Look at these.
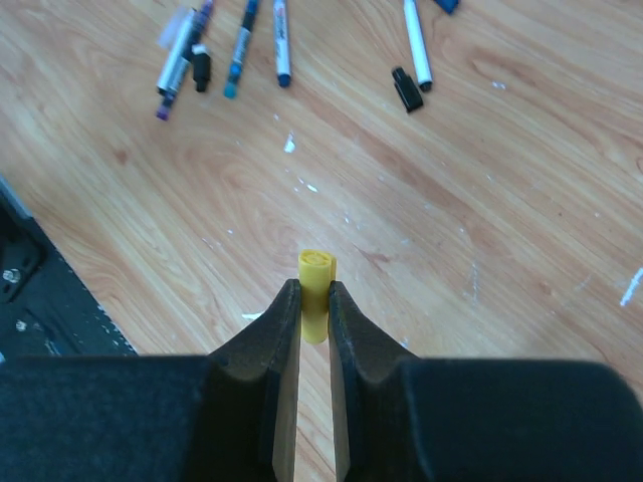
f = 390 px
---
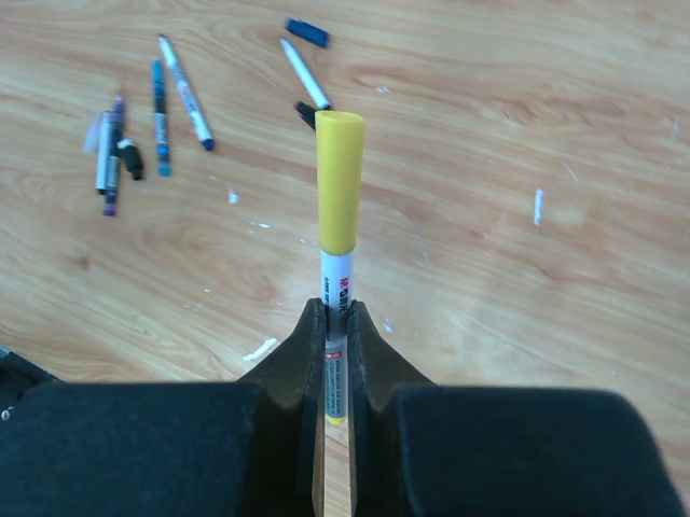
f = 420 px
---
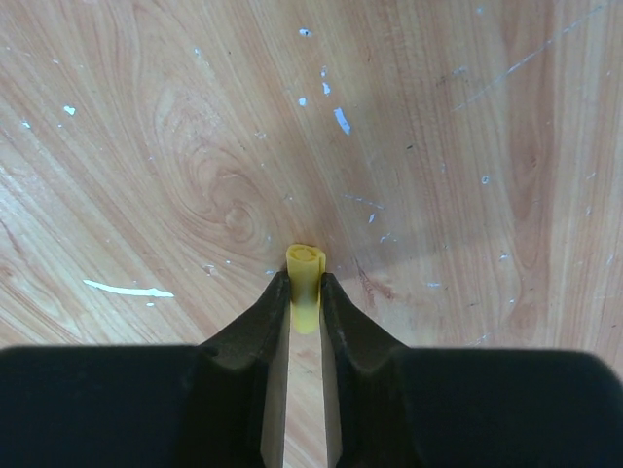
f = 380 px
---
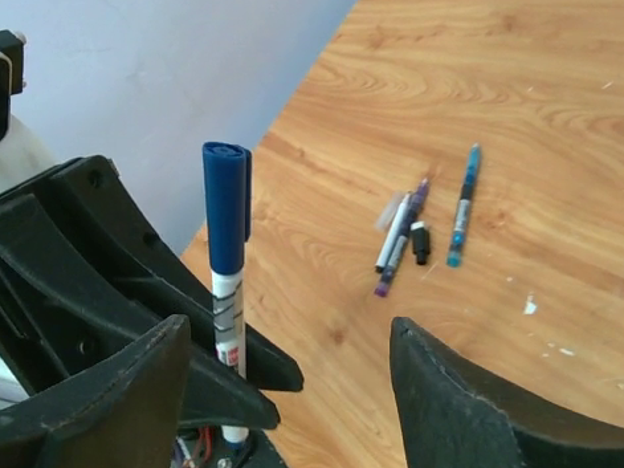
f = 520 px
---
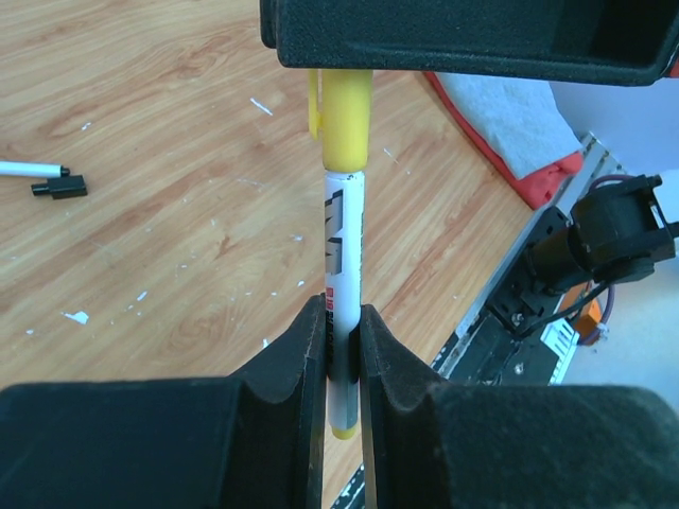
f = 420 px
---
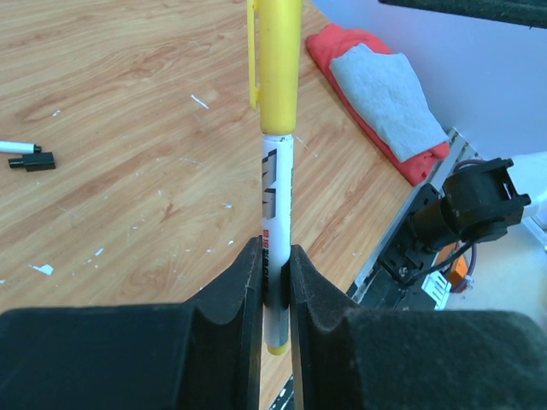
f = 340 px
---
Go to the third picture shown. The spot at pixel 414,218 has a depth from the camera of 5.4 inches.
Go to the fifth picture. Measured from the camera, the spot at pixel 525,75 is 3.3 inches away.
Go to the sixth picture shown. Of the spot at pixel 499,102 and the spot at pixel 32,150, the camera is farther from the spot at pixel 499,102.
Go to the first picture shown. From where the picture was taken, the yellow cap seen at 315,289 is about 5.5 inches away.
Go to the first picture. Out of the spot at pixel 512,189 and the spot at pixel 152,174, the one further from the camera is the spot at pixel 152,174.
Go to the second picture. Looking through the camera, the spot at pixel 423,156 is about 13.2 inches away.
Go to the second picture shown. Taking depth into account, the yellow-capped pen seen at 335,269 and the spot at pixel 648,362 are 10.7 inches apart.
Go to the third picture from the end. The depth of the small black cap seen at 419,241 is 17.8 inches.
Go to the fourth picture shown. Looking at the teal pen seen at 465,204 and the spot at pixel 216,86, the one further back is the spot at pixel 216,86.
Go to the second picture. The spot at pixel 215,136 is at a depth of 15.2 inches.
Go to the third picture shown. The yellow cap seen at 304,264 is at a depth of 5.4 inches.
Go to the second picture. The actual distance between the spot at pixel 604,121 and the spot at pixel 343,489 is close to 13.5 inches.
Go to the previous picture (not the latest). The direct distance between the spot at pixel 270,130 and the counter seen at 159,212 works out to 5.4 inches.
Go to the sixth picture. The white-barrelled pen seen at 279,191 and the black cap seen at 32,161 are 11.4 inches apart.
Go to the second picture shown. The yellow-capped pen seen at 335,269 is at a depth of 5.0 inches.
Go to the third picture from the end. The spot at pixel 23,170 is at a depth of 7.9 inches.
